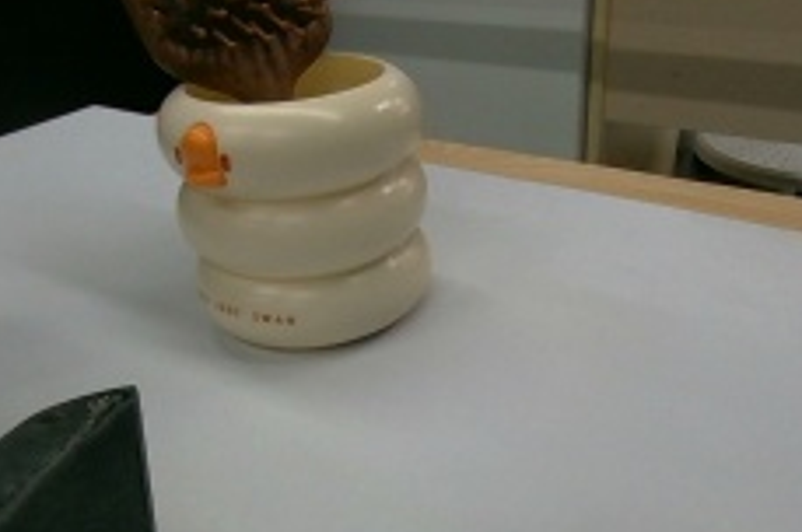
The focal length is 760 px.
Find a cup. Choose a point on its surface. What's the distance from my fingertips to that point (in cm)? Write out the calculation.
Where the fingertips would meet: at (492, 411), depth: about 11.2 cm
Cup: at (295, 197), depth: about 27.4 cm
Ahead = object depth - fingertip depth = 27.4 - 11.2 = 16.2 cm
Right of the fingertips: about -5.8 cm
Down from the fingertips: about -6.7 cm
Total distance = sqrt(ahead^2 + right^2 + down^2) = sqrt(16.2^2 + (-5.8)^2 + (-6.7)^2) = 18.5 cm
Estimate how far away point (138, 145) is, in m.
0.557
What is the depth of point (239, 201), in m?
0.278
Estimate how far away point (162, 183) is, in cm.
48.7
